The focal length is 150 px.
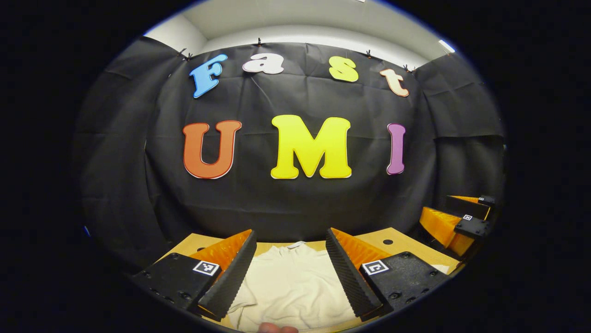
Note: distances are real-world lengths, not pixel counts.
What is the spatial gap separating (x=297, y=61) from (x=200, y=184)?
2.755 feet

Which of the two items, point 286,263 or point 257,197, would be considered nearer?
point 286,263

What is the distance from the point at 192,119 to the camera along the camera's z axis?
0.558 meters

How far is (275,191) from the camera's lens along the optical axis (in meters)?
0.593

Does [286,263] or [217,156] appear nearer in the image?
[286,263]

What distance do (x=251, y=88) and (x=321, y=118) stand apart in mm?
374

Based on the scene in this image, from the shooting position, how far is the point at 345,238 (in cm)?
11.3

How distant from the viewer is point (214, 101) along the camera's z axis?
0.571m

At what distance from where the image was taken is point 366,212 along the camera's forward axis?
25.07 inches

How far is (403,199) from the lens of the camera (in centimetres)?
66.2

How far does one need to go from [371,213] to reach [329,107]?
0.610 metres

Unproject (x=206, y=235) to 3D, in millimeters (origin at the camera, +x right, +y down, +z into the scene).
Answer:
(-453, 381, 585)

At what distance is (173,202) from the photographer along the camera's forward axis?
0.539 m

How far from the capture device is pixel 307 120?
0.590 m

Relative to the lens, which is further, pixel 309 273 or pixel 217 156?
pixel 217 156

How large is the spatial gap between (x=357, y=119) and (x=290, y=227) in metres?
0.644

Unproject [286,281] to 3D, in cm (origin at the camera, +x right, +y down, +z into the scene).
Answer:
(-2.8, 39.8, 33.5)
